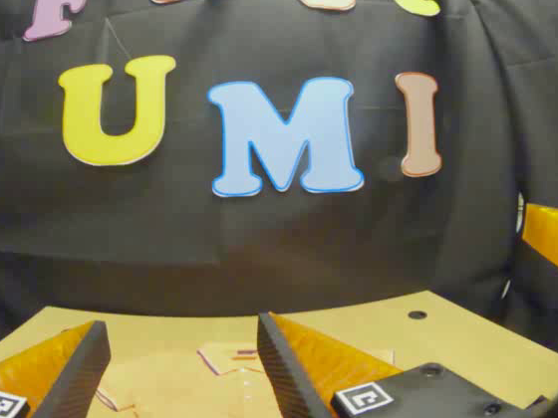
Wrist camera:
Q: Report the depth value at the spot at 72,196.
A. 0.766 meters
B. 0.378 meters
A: A.
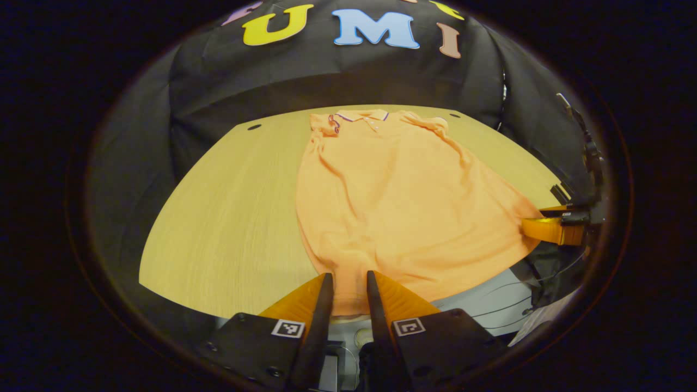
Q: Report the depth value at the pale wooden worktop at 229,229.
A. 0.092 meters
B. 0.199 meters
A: B.
